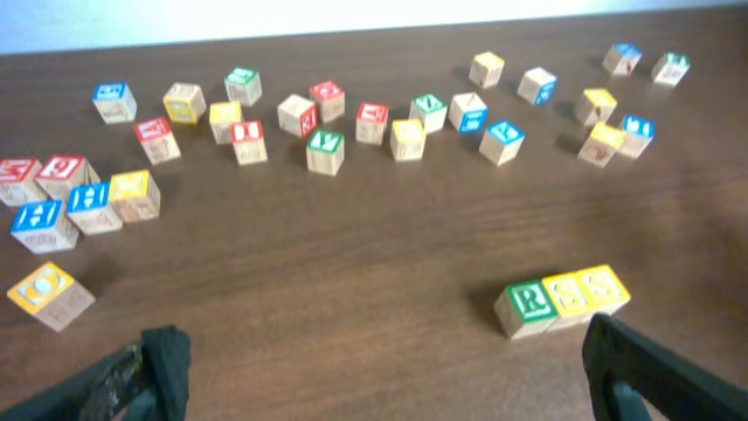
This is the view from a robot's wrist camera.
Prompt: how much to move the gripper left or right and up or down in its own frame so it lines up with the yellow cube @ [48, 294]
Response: Shift 224 millimeters to the left and 93 millimeters down.

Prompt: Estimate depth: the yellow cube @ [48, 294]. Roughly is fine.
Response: Depth: 259 millimeters.

